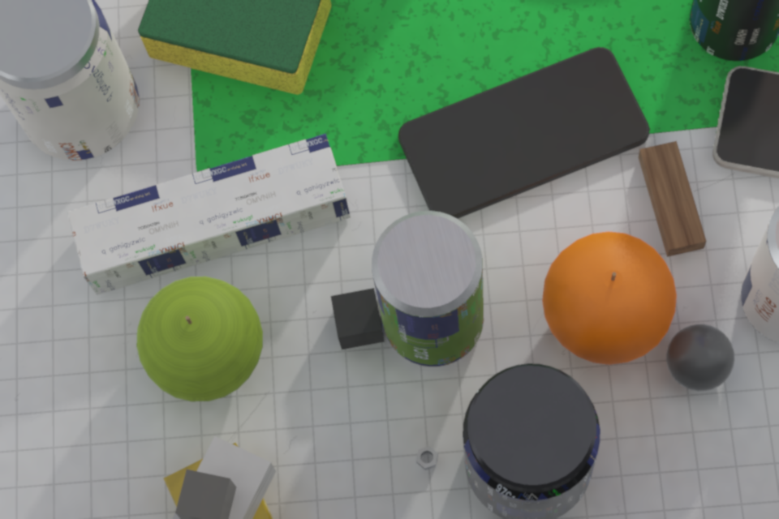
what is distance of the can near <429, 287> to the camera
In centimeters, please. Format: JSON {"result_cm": 99.8}
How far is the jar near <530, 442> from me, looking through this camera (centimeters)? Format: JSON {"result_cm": 98.2}
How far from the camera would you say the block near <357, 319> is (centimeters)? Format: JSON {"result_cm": 109.2}
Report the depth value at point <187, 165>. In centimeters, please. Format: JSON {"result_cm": 116.4}
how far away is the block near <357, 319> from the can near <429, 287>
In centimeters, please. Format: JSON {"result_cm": 10.6}
